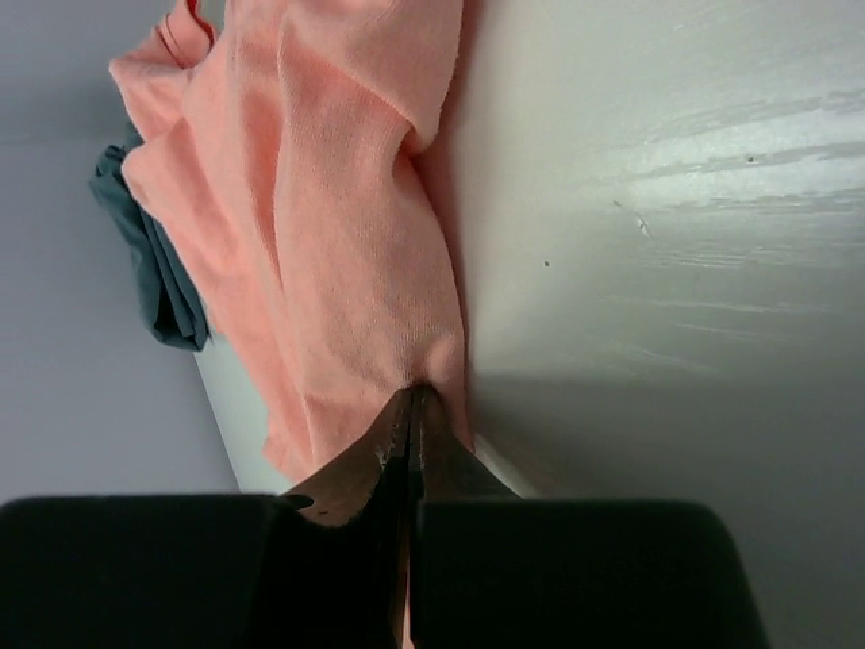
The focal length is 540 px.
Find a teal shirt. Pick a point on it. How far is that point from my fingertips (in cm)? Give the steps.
Where the fingertips would meet: at (416, 397), depth ≈ 14.9 cm
Teal shirt: at (149, 264), depth ≈ 48.0 cm
Forward = object depth - fingertip depth = 48.0 - 14.9 = 33.1 cm
Right of the fingertips ≈ -25.3 cm
Down from the fingertips ≈ -7.7 cm
Distance = √(forward² + right² + down²) = √(33.1² + (-25.3)² + (-7.7)²) = 42.4 cm
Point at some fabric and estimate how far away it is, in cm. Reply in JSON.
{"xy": [338, 244], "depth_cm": 13.5}
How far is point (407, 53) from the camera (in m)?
0.106
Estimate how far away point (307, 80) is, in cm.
12.4
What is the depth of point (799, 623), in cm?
7.8
